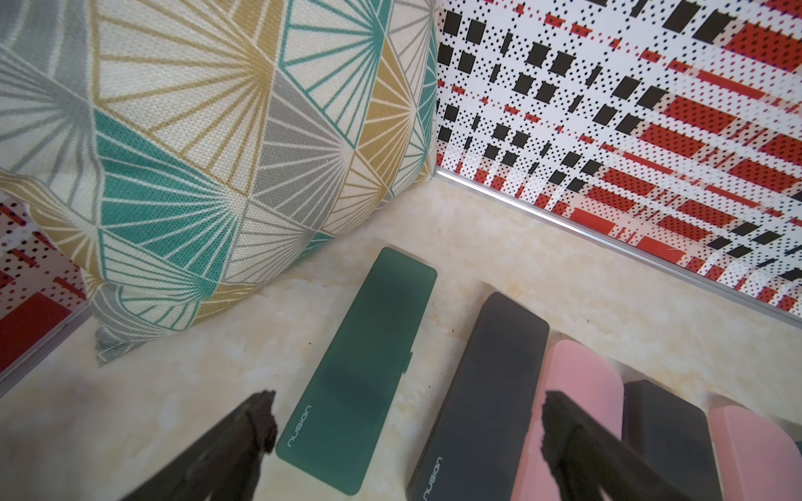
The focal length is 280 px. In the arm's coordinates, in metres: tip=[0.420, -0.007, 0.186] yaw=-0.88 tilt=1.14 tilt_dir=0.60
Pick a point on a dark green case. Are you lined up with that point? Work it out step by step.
Dark green case: at (330, 437)
Where the gripper would land if lowered vertically: (366, 448)
Error right in the image ≈ -0.028 m
Error up in the image ≈ 0.007 m
Image right, in the arm's axes = (cos(yaw), sin(yaw)) = (cos(-0.88), sin(-0.88)) = (0.637, -0.771)
Image up, in the arm's axes = (-sin(yaw), cos(yaw)) = (0.771, 0.637)
Move = error right × image right + error up × image up = -0.028 × (0.637, -0.771) + 0.007 × (0.771, 0.637) = (-0.012, 0.026) m
Target = tip + move = (0.420, -0.007) + (-0.012, 0.026) = (0.408, 0.019) m
Length of the move = √((-0.012)² + 0.026²) = 0.029 m
Lined up (within 0.02 m)? 0.029 ≥ 0.02, so no
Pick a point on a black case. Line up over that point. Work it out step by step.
Black case: at (466, 468)
Where the gripper would land if lowered vertically: (366, 448)
Error right in the image ≈ 0.076 m
Error up in the image ≈ -0.011 m
Image right, in the arm's axes = (cos(yaw), sin(yaw)) = (cos(-0.88), sin(-0.88)) = (0.637, -0.771)
Image up, in the arm's axes = (-sin(yaw), cos(yaw)) = (0.771, 0.637)
Move = error right × image right + error up × image up = 0.076 × (0.637, -0.771) + (-0.011) × (0.771, 0.637) = (0.040, -0.066) m
Target = tip + move = (0.420, -0.007) + (0.040, -0.066) = (0.460, -0.073) m
Length of the move = √(0.040² + (-0.066)²) = 0.077 m
Lined up before moving (within 0.02 m)? 0.077 ≥ 0.02, so no
